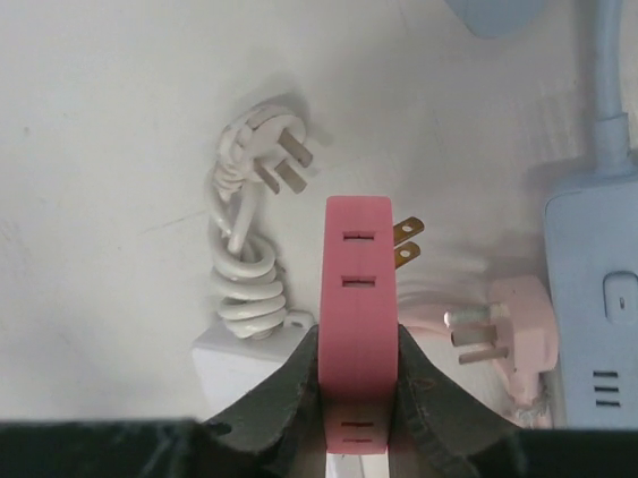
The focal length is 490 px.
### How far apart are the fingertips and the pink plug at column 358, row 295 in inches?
1.6 inches

